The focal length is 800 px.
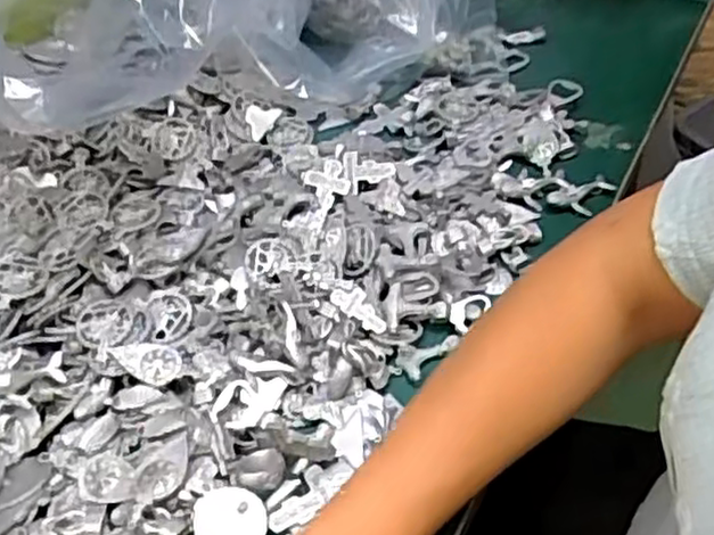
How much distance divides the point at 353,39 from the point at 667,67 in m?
0.274

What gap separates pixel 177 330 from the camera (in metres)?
0.506

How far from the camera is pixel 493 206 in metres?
0.573

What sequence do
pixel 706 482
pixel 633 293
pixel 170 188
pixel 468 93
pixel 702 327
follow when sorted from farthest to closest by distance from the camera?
pixel 468 93
pixel 170 188
pixel 633 293
pixel 702 327
pixel 706 482

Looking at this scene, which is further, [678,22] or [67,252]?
[678,22]

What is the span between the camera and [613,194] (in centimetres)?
57.7

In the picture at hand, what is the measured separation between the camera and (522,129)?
2.034 feet

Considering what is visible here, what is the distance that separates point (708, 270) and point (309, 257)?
26.3cm

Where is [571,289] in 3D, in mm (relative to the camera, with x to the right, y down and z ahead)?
(103, 11, 381)

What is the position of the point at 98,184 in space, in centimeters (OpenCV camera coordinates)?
(-18.2, -5.8, 57.8)

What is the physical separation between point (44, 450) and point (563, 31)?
545mm

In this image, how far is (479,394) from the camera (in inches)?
14.87

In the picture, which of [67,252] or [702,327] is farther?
[67,252]

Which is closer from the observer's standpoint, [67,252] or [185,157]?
[67,252]

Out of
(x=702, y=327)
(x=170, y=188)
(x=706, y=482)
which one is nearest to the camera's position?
(x=706, y=482)

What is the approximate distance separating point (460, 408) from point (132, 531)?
0.603 feet

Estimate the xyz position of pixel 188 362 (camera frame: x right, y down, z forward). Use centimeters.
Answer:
(-10.0, 5.7, 48.6)

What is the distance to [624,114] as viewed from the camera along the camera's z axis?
0.632 m

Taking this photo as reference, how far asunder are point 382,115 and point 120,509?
37.3 centimetres

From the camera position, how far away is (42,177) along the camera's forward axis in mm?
566

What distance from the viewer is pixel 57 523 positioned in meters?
0.434

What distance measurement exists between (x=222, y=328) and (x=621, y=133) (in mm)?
341

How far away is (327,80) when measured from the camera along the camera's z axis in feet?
2.211
